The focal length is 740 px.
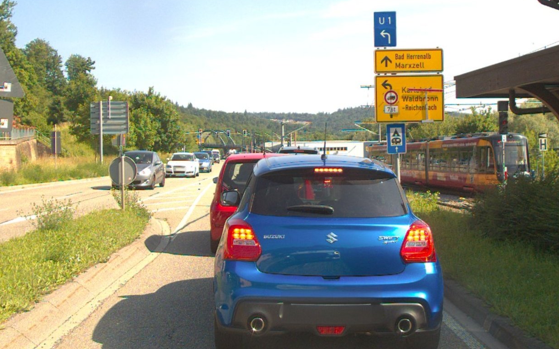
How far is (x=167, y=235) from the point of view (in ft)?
43.3

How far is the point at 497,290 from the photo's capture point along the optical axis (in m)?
7.26

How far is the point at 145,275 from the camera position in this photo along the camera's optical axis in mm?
9170

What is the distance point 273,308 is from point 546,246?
625 cm

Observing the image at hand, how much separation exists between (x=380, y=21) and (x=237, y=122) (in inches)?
578

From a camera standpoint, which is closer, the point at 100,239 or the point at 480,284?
the point at 480,284

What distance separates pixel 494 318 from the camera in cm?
657

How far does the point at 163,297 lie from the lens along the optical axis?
7.81 m

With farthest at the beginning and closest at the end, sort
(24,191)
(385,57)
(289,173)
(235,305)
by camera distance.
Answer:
(24,191) > (385,57) > (289,173) > (235,305)

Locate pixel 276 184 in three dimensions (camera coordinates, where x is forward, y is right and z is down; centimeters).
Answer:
(530, -2, 7)

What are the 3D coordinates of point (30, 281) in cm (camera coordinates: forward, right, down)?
(740, -251, 103)

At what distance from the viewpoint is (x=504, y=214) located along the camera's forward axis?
442 inches

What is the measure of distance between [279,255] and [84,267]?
13.4 feet

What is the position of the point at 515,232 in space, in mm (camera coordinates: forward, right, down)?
(10966, 3491, 821)

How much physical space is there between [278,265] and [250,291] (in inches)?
10.1

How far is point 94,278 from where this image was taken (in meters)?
8.29

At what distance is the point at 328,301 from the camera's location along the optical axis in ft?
17.3

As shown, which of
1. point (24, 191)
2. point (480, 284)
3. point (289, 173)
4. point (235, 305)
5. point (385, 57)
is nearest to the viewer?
point (235, 305)

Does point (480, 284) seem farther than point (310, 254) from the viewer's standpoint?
Yes

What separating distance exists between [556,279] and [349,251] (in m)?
3.56

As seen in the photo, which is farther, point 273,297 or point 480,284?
point 480,284

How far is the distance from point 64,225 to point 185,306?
5.14m

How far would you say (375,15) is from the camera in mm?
19369
